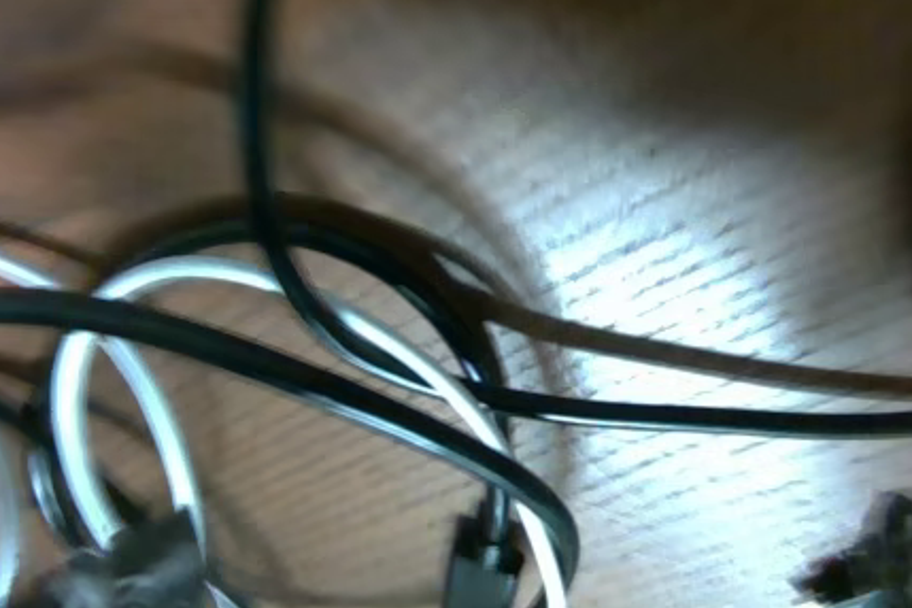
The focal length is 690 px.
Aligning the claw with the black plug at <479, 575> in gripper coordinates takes 9 mm left and 31 mm down.
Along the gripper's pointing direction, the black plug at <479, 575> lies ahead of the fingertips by 32 mm.
